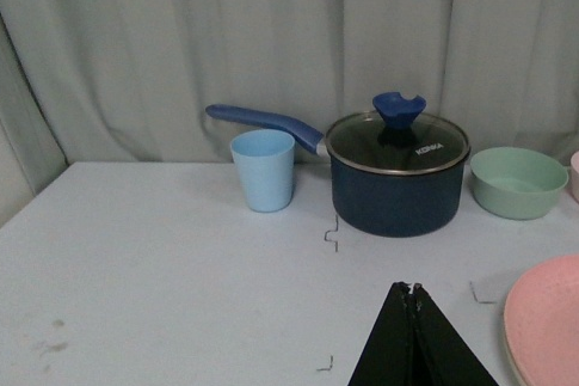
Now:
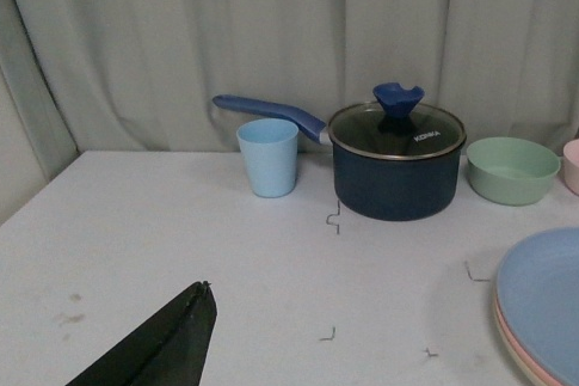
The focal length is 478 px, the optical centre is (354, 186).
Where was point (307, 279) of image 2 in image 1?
[304, 301]
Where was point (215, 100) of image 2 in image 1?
[208, 110]
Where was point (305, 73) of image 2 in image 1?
[301, 82]
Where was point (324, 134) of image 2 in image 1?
[321, 146]
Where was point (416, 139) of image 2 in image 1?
[417, 152]
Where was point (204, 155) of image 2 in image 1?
[197, 166]
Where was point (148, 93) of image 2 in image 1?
[138, 103]
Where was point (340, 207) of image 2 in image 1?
[339, 222]
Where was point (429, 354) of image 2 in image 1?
out of view
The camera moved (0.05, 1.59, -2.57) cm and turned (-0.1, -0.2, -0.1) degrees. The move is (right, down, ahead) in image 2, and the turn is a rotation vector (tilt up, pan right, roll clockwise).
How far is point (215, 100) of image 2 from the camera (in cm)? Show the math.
Same point in image 1: (208, 110)
Lens distortion: small
With the camera's turn undone = (208, 110) rotated by (0.1, 0.2, 0.1) degrees = (210, 109)
Disparity in y = 109 - 100 = 9 px, too small to triangulate
Depth by eye ~ 65.0 cm
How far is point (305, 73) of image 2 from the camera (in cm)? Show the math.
Same point in image 1: (301, 82)
Lens distortion: small
With the camera's turn undone = (301, 82) rotated by (0.1, 0.2, 0.1) degrees = (303, 81)
Disparity in y = 81 - 73 = 8 px, too small to triangulate
Depth by eye ~ 63.4 cm
